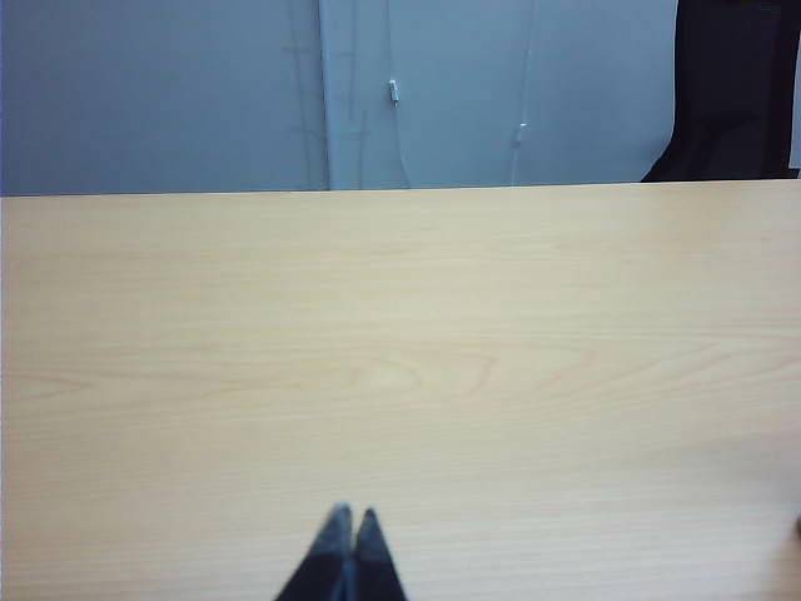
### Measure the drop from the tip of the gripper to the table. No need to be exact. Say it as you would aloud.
Sixteen centimetres

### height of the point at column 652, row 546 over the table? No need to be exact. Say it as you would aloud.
Zero centimetres

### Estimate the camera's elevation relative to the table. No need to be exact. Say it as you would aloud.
Twenty-four centimetres

